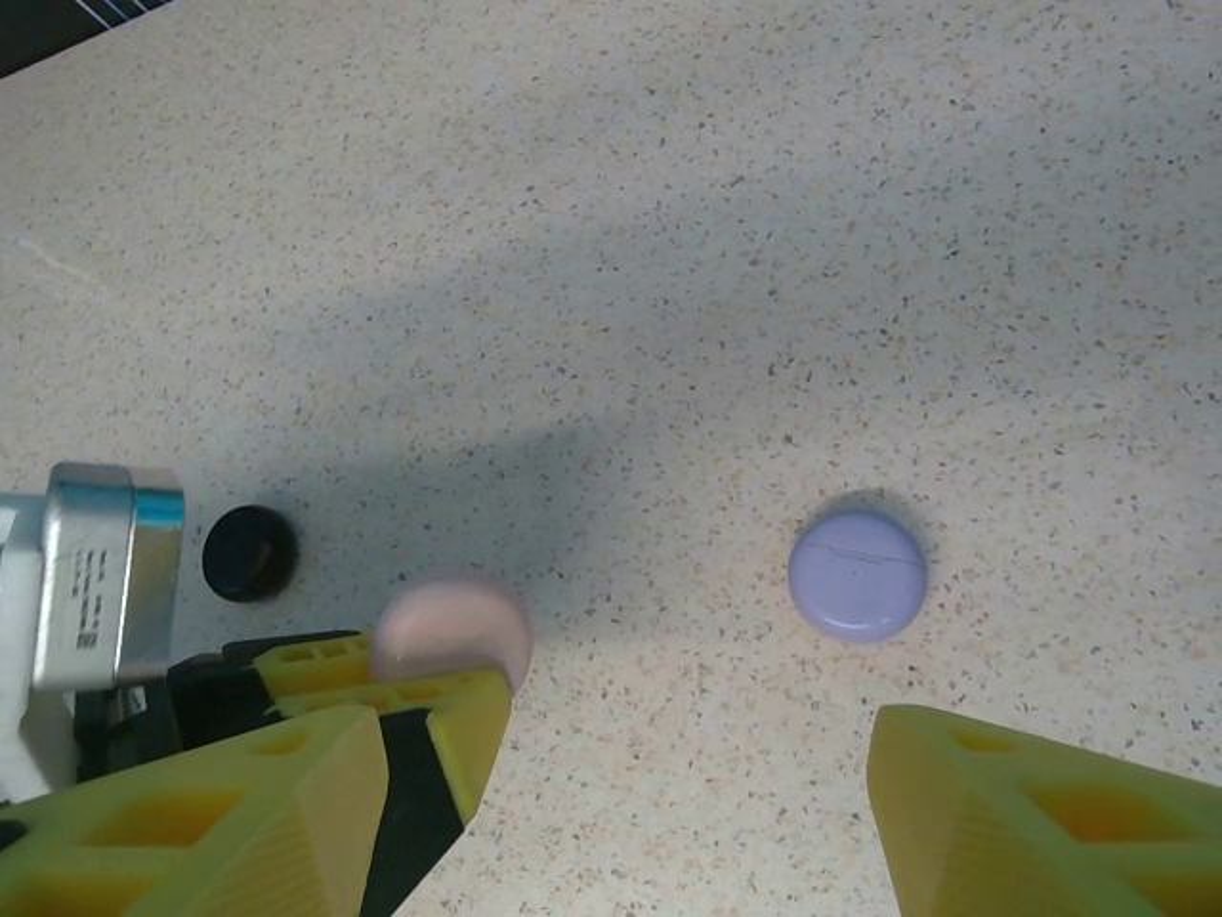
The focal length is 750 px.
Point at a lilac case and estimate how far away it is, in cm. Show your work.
Location: (858, 568)
Opposite edges: (789, 575), (927, 575)
Size in pixels = 927 - 789 = 138 px
Physical size: about 4.8 cm
Distance from the camera = focal length * physical size / size in pixels = 750 * 4.8 / 138 = 26.1 cm
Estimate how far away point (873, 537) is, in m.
0.270
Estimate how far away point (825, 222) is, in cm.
32.8
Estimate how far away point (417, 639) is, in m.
0.208
